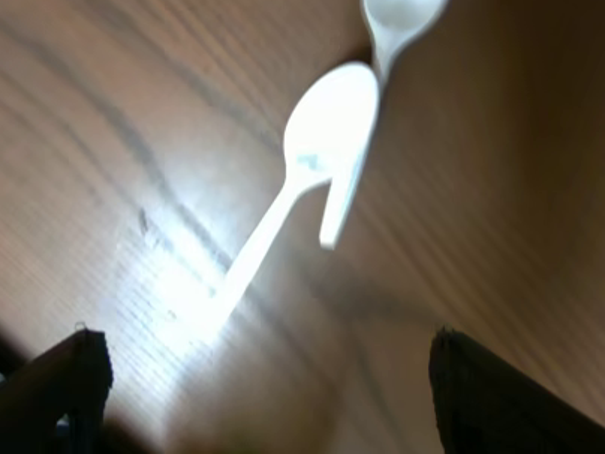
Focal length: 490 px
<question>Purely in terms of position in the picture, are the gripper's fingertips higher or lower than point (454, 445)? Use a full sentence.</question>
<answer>The gripper's fingertips are higher in the picture.</answer>
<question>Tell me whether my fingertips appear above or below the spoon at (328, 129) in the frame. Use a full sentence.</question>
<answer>In the frame, the fingertips are below the spoon at (328, 129).</answer>
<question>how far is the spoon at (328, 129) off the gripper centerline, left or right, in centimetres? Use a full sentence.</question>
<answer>The off-center distance of the spoon at (328, 129) from the gripper centerline is 3.1 centimetres right.</answer>
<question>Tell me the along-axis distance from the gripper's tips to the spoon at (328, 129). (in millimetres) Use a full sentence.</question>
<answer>The spoon at (328, 129) lies ahead of the gripper tips, along the gripper axis, by 150 millimetres.</answer>
